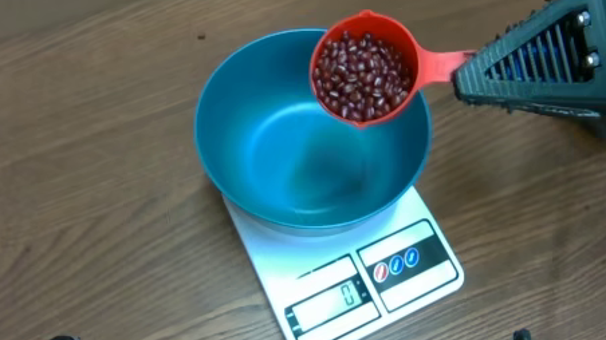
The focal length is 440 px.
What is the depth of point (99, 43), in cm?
47.1
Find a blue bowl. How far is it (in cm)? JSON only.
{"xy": [311, 173], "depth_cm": 36.9}
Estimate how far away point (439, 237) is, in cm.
35.9
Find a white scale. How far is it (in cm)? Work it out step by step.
Location: (346, 280)
Edges: (262, 284), (429, 211)
Span in the image = sqrt((429 - 262)^2 + (284 - 211)^2) = 182 px
Real span ≈ 15.1 cm
Depth = focal length * real span / span in the image = 440 * 15.1 / 182 = 36.5 cm
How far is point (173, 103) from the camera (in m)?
0.44
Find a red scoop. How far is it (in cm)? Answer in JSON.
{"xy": [433, 66], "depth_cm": 24.0}
